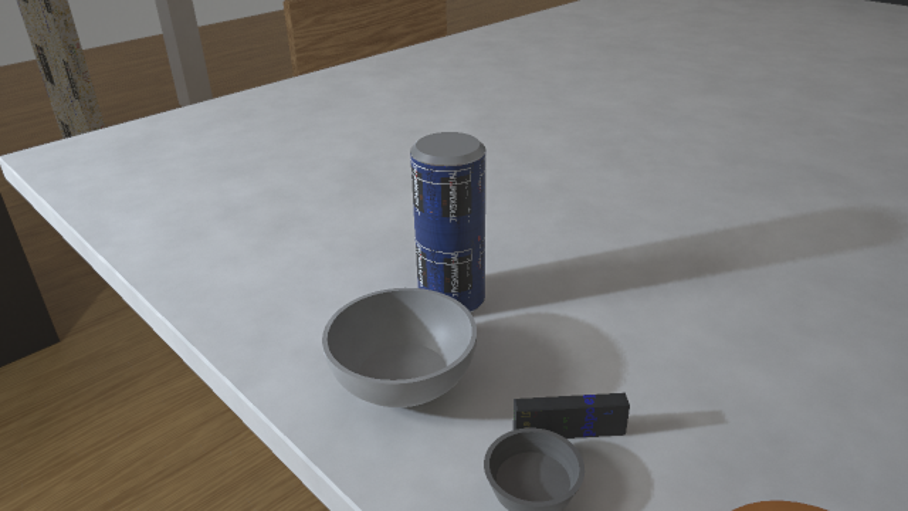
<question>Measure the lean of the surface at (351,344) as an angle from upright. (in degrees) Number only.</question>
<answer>34</answer>
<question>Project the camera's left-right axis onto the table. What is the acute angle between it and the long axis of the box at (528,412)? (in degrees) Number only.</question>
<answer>3</answer>
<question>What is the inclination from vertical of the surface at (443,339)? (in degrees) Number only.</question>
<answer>41</answer>
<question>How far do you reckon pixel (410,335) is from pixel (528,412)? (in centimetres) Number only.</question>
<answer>12</answer>
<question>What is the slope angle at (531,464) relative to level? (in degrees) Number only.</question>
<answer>0</answer>
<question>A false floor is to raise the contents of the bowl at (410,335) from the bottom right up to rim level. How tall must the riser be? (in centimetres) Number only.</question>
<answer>3</answer>
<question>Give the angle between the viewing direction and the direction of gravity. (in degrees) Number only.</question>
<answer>58</answer>
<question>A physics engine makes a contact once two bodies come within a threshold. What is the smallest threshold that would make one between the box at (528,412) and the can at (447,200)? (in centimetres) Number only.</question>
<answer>12</answer>
